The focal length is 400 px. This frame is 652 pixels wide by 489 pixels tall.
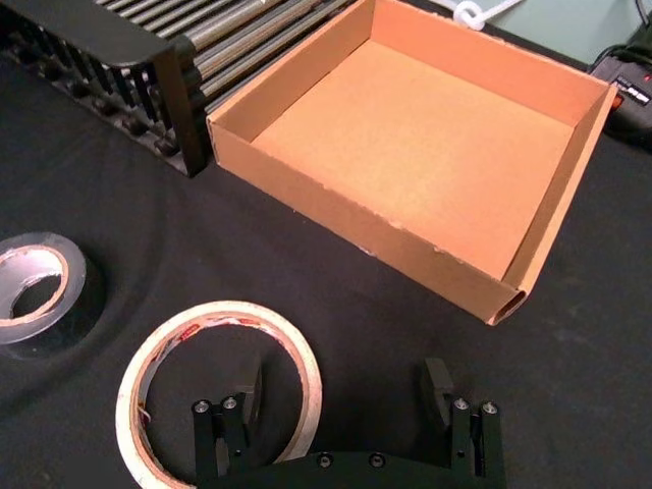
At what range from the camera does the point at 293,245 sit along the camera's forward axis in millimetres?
236

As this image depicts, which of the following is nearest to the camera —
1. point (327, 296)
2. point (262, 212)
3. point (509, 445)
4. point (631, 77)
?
point (509, 445)

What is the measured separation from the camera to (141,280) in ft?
0.720

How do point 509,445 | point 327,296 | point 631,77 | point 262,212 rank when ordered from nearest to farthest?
point 509,445 < point 327,296 < point 262,212 < point 631,77

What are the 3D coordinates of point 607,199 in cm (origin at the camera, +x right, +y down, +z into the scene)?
(18.7, -3.4, 26.6)

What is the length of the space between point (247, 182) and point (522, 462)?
21.3 centimetres

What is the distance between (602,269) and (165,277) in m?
0.253

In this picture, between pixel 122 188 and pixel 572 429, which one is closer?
pixel 572 429

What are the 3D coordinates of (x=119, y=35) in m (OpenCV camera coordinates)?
(-0.102, -0.106, 0.194)

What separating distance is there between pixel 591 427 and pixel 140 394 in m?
0.213

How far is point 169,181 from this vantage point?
0.845 ft

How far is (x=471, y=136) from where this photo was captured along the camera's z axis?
291mm

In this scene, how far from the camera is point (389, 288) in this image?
22.3 centimetres

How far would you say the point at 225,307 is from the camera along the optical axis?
0.207 meters

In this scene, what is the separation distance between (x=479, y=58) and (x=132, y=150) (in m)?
0.266

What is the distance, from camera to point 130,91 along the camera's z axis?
0.241m

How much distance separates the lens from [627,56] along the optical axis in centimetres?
27.9

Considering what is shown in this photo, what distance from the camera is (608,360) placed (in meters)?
0.207

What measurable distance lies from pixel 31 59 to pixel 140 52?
0.187 m

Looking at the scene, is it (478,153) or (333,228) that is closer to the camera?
(333,228)

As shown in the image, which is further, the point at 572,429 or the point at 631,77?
the point at 631,77

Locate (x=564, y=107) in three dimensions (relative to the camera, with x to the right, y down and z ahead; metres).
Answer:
(0.177, -0.107, 0.298)

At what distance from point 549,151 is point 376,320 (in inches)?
7.38
